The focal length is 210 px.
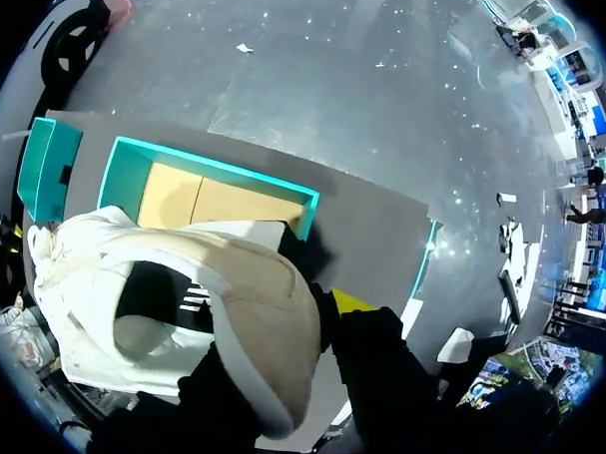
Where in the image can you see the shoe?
(254, 304)

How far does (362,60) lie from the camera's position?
1.179m

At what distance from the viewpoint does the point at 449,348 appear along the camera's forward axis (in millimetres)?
1305

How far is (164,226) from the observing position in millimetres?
383

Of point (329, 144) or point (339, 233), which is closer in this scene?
point (339, 233)

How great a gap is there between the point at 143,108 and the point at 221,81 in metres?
0.647

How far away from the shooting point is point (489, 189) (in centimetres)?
131.0

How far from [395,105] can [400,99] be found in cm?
8.6

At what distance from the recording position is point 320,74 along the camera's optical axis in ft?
3.814

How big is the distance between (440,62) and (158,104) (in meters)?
2.476

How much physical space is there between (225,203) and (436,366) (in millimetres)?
2088

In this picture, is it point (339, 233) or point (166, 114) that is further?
point (166, 114)

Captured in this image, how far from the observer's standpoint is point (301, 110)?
1169 mm

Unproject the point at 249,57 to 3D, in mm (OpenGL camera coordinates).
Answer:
(-395, 1191, -1109)

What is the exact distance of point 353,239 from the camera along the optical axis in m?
0.428

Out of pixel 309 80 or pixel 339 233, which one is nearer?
pixel 339 233

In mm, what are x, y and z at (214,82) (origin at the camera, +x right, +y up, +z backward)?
(-615, 971, -1101)

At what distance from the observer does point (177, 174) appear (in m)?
0.380
